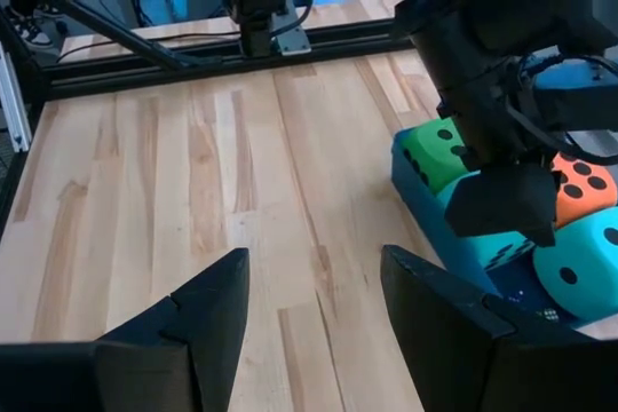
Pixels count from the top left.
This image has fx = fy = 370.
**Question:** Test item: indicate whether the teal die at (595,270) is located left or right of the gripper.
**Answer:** Right, judging by the image.

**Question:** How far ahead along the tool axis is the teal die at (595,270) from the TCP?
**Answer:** 7.3 inches along the approach axis.

